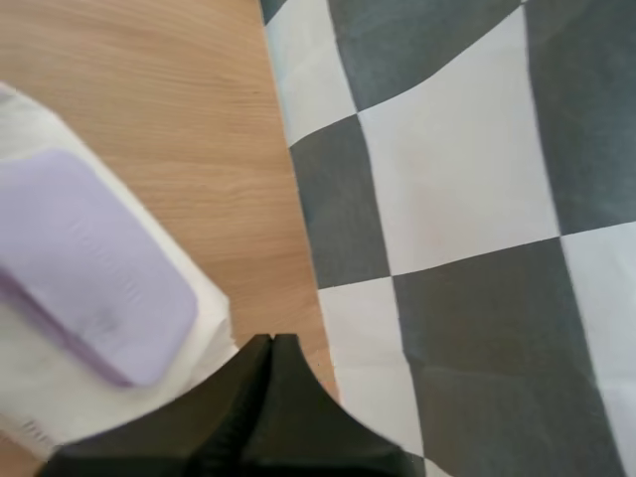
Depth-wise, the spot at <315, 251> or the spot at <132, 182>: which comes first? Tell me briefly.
The spot at <132, 182>, it seems.
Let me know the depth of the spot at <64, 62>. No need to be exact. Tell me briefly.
Roughly 29 cm from the viewpoint.
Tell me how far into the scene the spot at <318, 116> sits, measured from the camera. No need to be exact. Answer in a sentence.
That's 43 cm.
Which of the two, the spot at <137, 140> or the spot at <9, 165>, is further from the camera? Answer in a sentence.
The spot at <137, 140> is the more distant one.
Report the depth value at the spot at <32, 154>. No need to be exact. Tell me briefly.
Roughly 20 cm.
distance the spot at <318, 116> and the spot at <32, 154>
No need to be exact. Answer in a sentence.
I'd say 29 cm.
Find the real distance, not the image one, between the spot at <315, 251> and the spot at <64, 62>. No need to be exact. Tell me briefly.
Roughly 28 cm.
